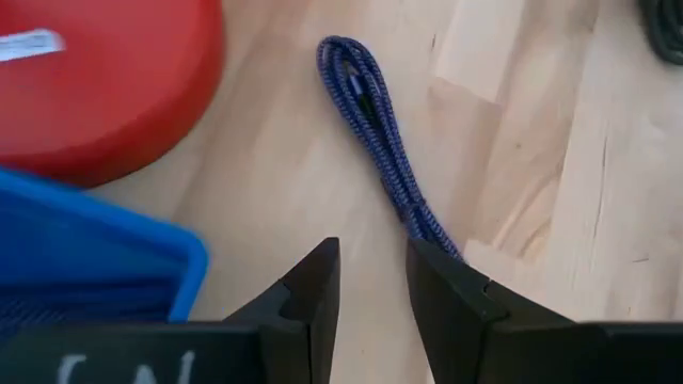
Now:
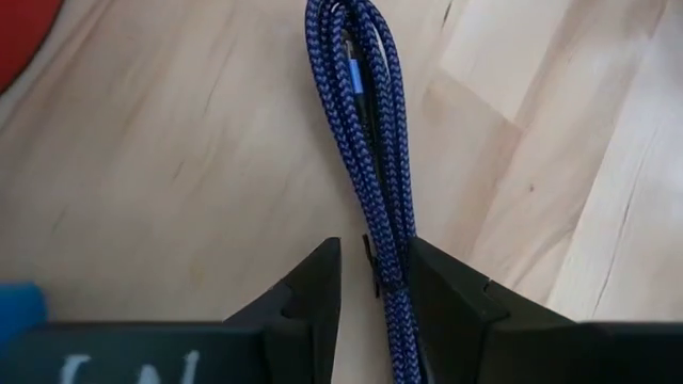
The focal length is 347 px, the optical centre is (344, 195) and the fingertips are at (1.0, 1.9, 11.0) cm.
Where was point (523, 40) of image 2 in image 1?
[491, 49]
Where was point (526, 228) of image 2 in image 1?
[520, 175]
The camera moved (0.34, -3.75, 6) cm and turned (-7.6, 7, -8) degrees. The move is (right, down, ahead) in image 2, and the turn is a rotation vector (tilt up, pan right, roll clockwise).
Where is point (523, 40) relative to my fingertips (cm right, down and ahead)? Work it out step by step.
Same point in image 1: (491, 49)
Lens distortion: small
Corrected for the turn = (491, 49) rotated by (7.6, -7, 8) degrees = (473, 20)
Shift in x = 473 - 523 = -50 px
Pixels from centre = 473 - 344 = 129 px
Depth = (focal length * move right - pixels from centre * move ahead) / shift = (347 * 0.34 - 129 * 6) / (-50) = (117.98 - 774) / (-50) = -656.02 / (-50) = 13.1 cm
Right of the camera ≈ 6.9 cm
Down from the camera ≈ -5.9 cm
Offset = (right, down, depth) - fingertips = (6.9, -5.9, 13.1) - (1.0, 1.9, 11.0) = (5.9, -7.8, 2.1) cm
Between the fingers? no
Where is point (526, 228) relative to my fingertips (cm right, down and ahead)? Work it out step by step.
Same point in image 1: (520, 175)
Lens distortion: small
Corrected for the turn = (520, 175) rotated by (7.6, -7, 8) degrees = (475, 152)
Shift in y = 152 - 228 = -76 px
Pixels from centre = 152 - 195 = -43 px
Depth = (focal length * move down - pixels from centre * move ahead) / shift = (347 * (-3.75) - (-43) * 6) / (-76) = (-1301.25 - (-258)) / (-76) = -1043.25 / (-76) = 13.7 cm
Right of the camera = (x - centre x) * depth / focal length = (526 - 344) * 13.7 / 347 = 7.2 cm
Down from the camera = (y - centre y) * depth / focal length = (228 - 195) * 13.7 / 347 = 1.3 cm
Offset = (right, down, depth) - fingertips = (7.2, 1.3, 13.7) - (1.0, 1.9, 11.0) = (6.2, -0.6, 2.7) cm
Between the fingers? no
